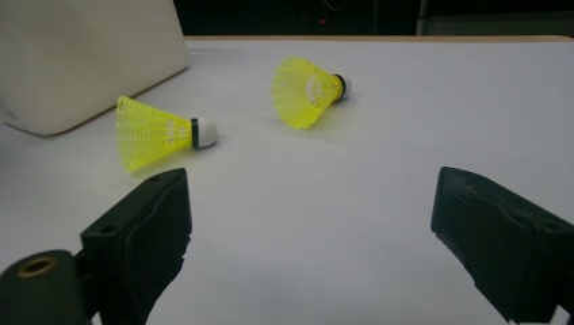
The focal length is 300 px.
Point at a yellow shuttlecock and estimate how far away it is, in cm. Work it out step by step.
Position in the image: (307, 88)
Edges: (292, 127), (319, 67)
Apparent size = sqrt((319 - 292)**2 + (127 - 67)**2) = 66 px
Real size ~ 6.0 cm
Depth = focal length * real size / apparent size = 300 * 6.0 / 66 = 27.3 cm
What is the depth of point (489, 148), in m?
0.222
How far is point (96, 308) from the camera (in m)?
0.061
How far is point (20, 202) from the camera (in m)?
0.247
